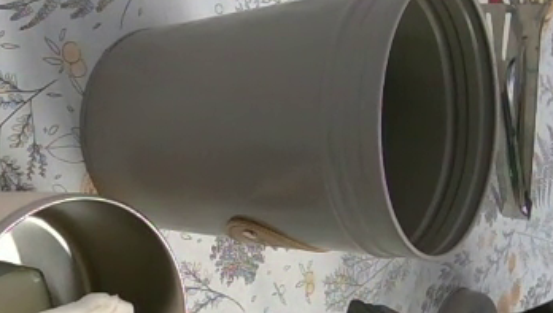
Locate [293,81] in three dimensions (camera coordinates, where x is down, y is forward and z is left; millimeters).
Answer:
(-26, 251, -5)

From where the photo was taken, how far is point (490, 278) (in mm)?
742

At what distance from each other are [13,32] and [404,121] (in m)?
0.18

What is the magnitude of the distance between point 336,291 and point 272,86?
11.09 inches

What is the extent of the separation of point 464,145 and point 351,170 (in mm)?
94

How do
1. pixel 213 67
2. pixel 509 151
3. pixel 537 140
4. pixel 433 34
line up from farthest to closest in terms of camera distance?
1. pixel 537 140
2. pixel 509 151
3. pixel 433 34
4. pixel 213 67

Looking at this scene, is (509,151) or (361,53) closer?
(361,53)

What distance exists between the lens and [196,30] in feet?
1.00

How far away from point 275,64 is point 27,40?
11.9 centimetres

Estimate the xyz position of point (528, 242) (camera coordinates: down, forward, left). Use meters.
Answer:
(0.101, 0.830, -0.284)

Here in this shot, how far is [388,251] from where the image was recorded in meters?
0.26

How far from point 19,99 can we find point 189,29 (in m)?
0.08

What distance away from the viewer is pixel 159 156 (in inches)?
11.59

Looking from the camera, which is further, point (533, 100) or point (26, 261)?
point (533, 100)

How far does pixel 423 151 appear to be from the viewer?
1.050 feet

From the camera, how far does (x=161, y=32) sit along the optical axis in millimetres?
325

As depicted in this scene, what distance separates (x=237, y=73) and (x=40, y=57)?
99 mm

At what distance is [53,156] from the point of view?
0.31 m

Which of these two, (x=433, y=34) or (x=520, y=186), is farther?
(x=520, y=186)

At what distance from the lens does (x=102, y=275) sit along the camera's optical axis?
0.31 metres

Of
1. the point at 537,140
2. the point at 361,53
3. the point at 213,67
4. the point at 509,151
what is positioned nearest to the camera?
the point at 361,53

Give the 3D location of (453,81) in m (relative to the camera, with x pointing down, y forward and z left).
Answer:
(-0.031, 0.316, -0.074)

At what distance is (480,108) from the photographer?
0.31m
